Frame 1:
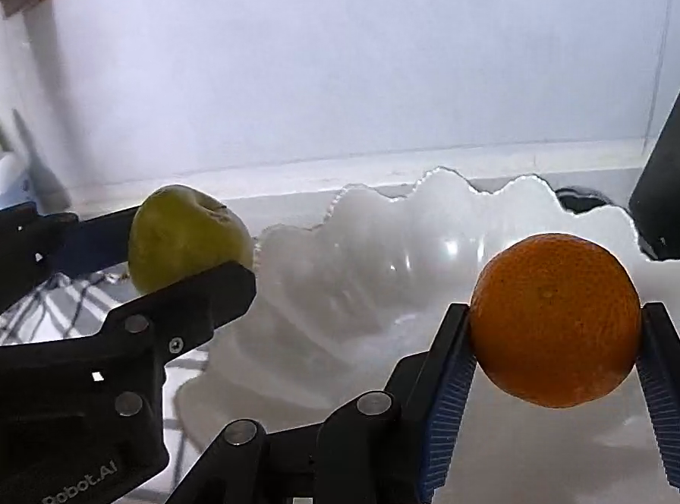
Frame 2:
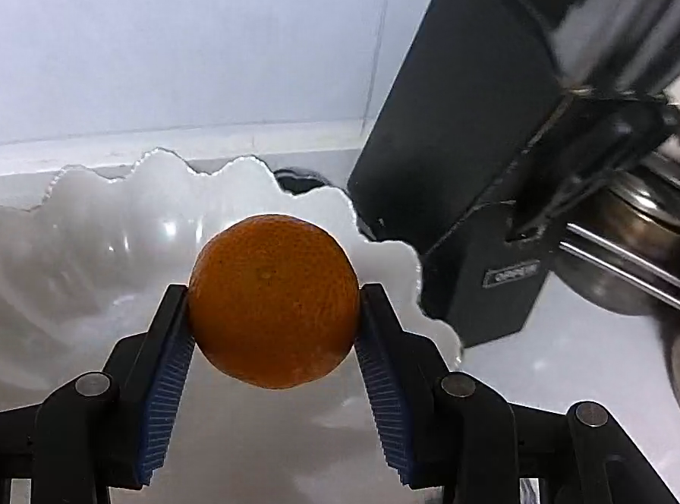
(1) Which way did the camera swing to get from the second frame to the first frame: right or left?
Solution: left
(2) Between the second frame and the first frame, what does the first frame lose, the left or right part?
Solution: right
